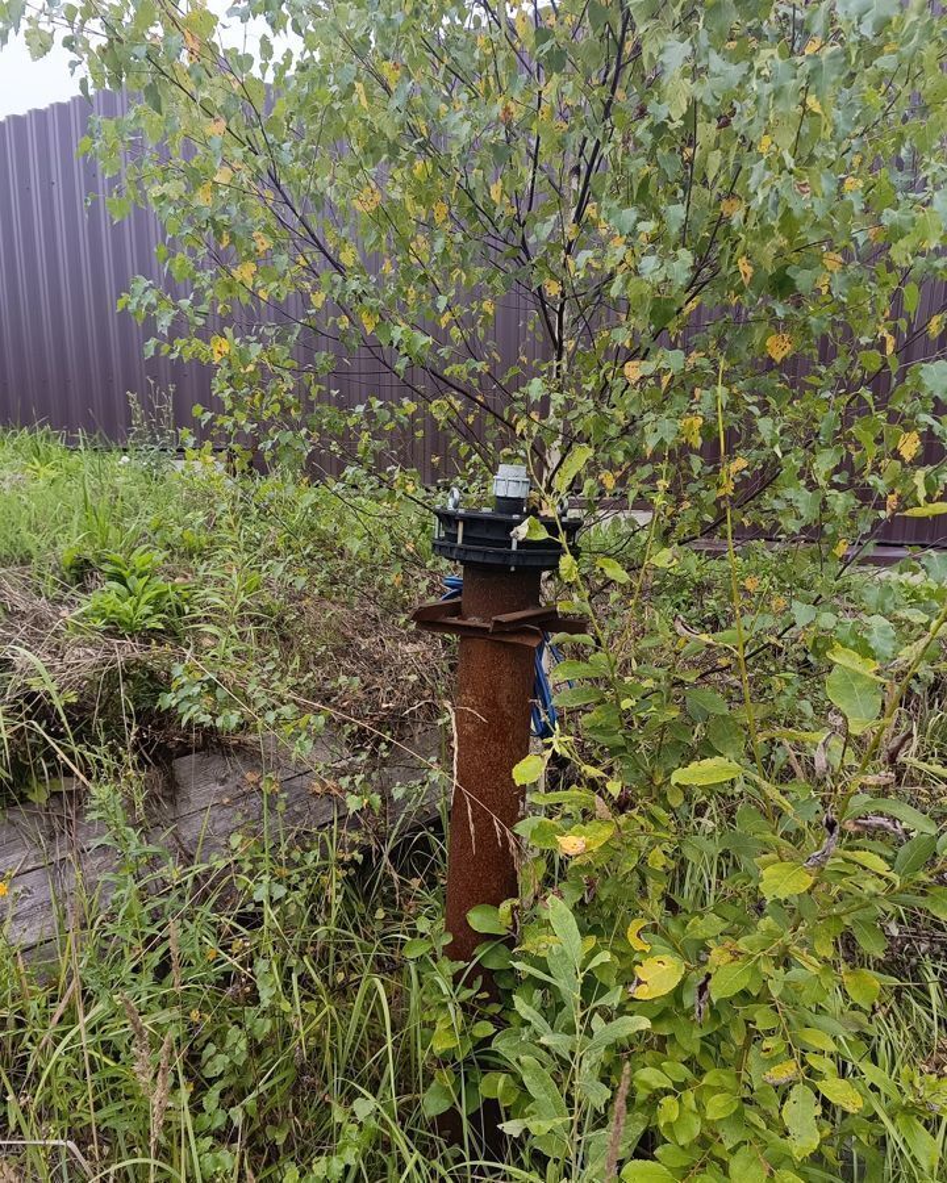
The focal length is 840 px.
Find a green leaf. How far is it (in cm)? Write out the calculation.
Location: (855, 697)
Opposite edges: (837, 665), (871, 723)
Apparent size = sqrt((871 - 837)**2 + (723 - 665)**2) = 67 px
Actual size ~ 7.7 cm
Distance from the camera = focal length * actual size / apparent size = 840 * 7.7 / 67 = 96.5 cm
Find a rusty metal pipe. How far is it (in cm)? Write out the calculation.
Location: (489, 751)
Opposite edges: (466, 964), (501, 569)
Apparent size = sqrt((501 - 466)**2 + (964 - 569)**2) = 397 px
Actual size ~ 71.2 cm
Distance from the camera = focal length * actual size / apparent size = 840 * 71.2 / 397 = 150.6 cm
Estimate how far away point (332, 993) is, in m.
1.73
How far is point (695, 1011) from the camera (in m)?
1.28
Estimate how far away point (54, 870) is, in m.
1.86
